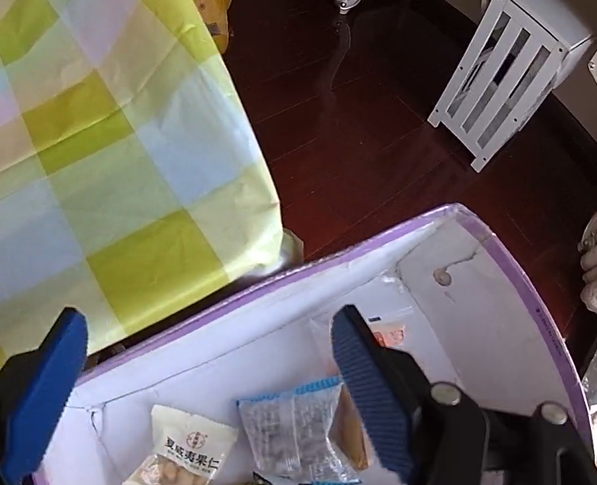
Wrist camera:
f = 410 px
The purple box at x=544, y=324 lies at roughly 24.9 centimeters from the camera.
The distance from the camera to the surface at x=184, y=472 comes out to 24.3 centimeters.
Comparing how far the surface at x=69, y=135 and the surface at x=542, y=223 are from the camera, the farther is the surface at x=542, y=223.
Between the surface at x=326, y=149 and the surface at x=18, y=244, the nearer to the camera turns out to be the surface at x=18, y=244.
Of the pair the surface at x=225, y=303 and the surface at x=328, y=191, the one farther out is the surface at x=328, y=191.
